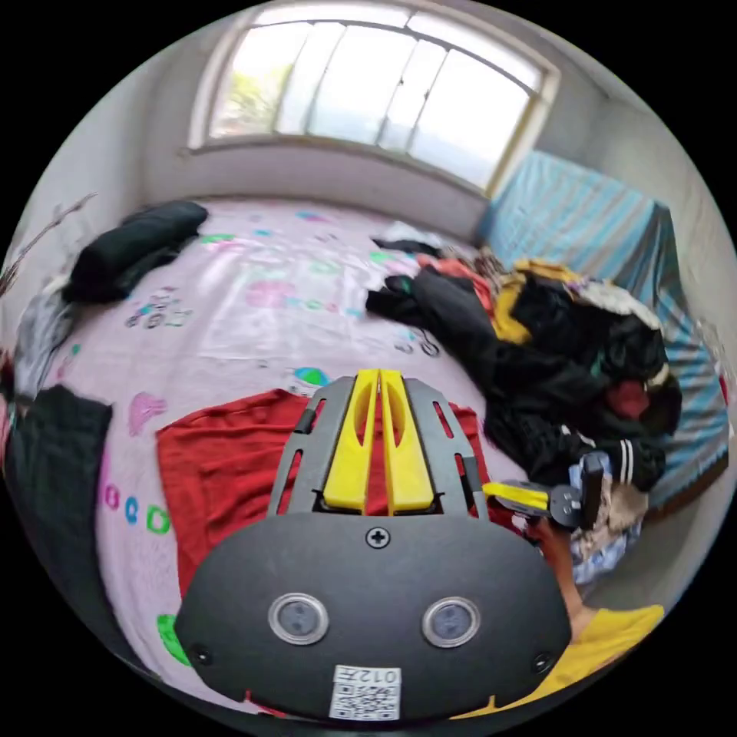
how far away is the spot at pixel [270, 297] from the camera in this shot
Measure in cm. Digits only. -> 63.1
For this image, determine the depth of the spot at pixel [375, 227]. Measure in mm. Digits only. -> 1389
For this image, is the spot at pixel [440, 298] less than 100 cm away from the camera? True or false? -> true
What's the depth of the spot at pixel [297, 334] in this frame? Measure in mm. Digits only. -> 567
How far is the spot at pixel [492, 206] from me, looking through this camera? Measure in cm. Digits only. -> 161.5
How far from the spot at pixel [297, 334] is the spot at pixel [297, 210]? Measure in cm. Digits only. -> 140.8
